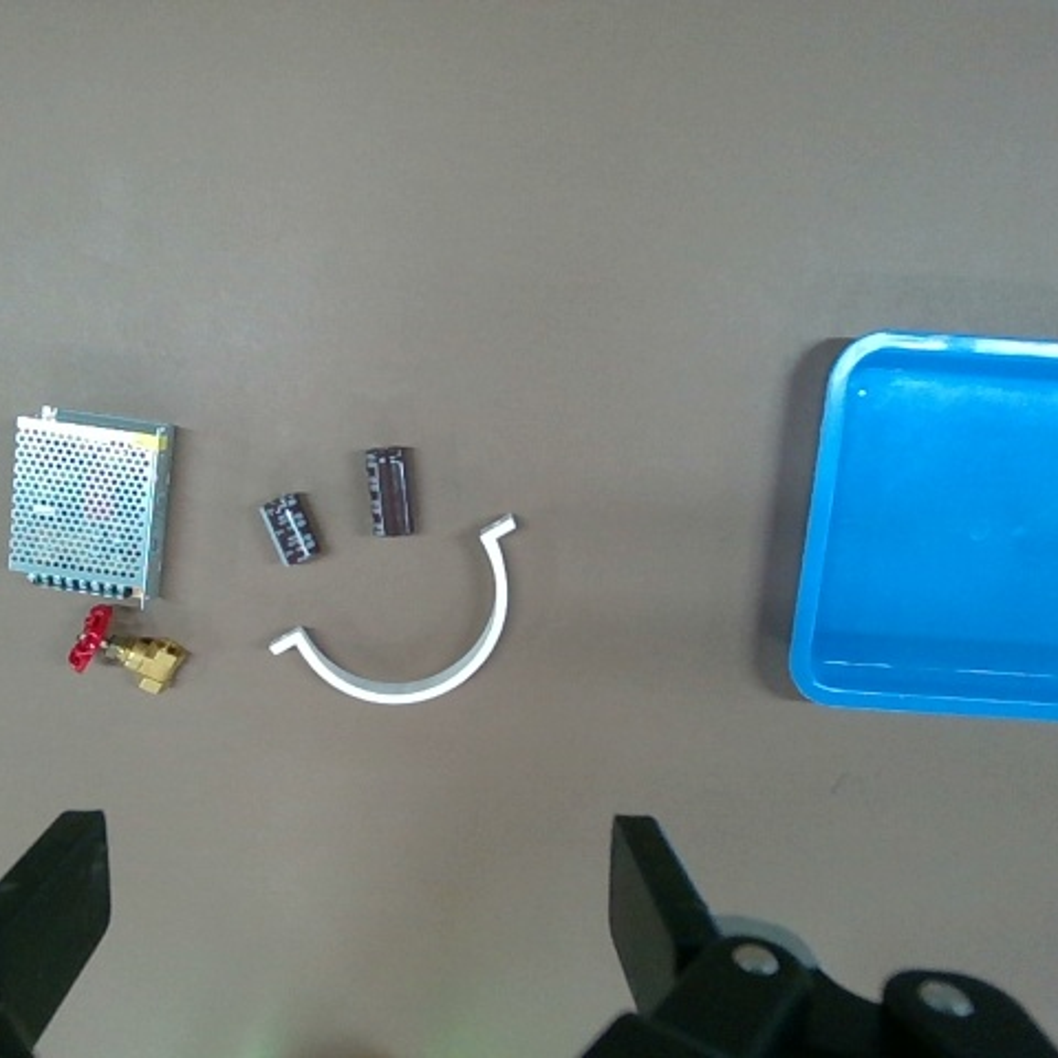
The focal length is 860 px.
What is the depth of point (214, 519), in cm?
62.9
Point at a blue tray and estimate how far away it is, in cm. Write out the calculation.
Pixel: (957, 560)
Edges: (948, 713), (970, 339)
Size in the image = sqrt((970 - 948)**2 + (713 - 339)**2) = 375 px
True size ~ 26.3 cm
Distance = focal length * true size / size in the image = 860 * 26.3 / 375 = 60.3 cm
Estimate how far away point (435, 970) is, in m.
0.687
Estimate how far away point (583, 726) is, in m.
0.649
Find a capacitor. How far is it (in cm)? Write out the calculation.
Pixel: (389, 463)
Edges: (386, 447), (393, 537)
Size in the image = sqrt((393 - 386)**2 + (537 - 447)**2) = 90 px
True size ~ 6.4 cm
Distance = focal length * true size / size in the image = 860 * 6.4 / 90 = 61.2 cm
